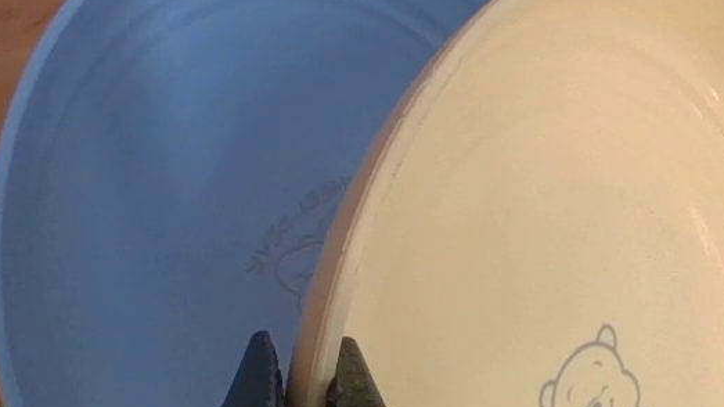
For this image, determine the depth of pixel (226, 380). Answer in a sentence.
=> It's about 23.6 cm away.
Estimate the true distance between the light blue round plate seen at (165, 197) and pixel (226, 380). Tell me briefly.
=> Looks like 5.1 cm.
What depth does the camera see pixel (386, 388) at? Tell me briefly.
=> Around 15.0 cm.
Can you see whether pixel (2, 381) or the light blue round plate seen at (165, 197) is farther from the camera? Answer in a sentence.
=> That's the light blue round plate seen at (165, 197).
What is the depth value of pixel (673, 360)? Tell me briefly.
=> 19.8 cm, roughly.
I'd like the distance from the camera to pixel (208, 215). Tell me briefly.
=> 24.0 cm or so.
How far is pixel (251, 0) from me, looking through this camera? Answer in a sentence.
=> I'd estimate 24.2 cm.
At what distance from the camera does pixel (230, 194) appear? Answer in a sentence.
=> That's 24.5 cm.
